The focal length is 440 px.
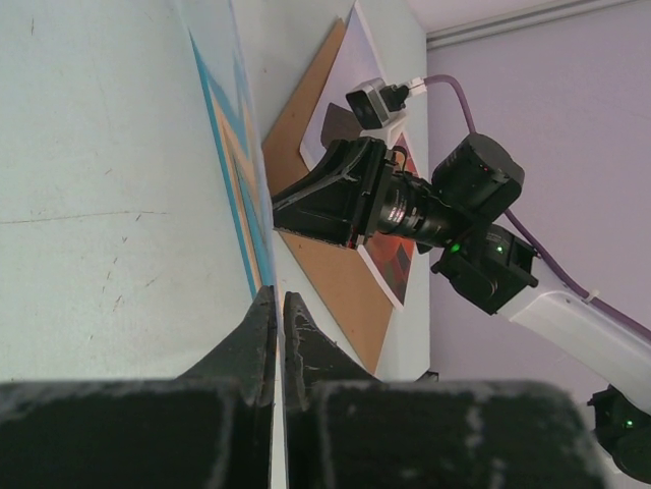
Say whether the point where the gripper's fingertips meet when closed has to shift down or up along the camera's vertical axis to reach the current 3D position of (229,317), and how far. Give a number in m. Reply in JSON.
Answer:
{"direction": "down", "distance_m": 0.046}

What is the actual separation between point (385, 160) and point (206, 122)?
156 millimetres

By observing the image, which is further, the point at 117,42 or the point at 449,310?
the point at 449,310

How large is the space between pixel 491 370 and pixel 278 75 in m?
0.774

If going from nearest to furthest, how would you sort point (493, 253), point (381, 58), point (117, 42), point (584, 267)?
point (117, 42)
point (493, 253)
point (381, 58)
point (584, 267)

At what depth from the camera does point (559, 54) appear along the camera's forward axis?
2.793ft

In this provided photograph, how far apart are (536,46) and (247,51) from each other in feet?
2.275

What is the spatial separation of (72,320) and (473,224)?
34.6 centimetres

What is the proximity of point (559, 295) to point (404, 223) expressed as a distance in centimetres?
16.2

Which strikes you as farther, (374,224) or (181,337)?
(374,224)

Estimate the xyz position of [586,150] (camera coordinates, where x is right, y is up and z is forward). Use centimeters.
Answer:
(47.7, 17.3, 84.1)

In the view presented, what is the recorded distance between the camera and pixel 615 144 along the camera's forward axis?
81.9cm

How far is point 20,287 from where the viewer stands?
0.227 m

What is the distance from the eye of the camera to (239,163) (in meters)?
0.392

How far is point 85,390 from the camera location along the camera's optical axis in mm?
32

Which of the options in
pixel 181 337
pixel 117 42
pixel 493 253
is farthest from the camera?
pixel 493 253

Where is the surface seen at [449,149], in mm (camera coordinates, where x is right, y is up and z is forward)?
(261, 203, 956)

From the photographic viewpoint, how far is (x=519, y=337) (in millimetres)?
918

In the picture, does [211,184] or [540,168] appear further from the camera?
[540,168]

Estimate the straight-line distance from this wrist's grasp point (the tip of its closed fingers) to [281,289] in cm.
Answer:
30.8

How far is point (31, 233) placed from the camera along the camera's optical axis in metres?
0.232

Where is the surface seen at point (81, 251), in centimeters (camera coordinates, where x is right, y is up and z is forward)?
(-15.1, -0.4, 25.9)

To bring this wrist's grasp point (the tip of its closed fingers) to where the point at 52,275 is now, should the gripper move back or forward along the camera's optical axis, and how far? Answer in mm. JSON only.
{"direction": "forward", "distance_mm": 94}

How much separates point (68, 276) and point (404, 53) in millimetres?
722

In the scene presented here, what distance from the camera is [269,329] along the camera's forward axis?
10.2 centimetres

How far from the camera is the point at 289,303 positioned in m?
0.127

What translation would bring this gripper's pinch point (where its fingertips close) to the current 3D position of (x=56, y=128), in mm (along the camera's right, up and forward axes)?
(-144, 86, 95)
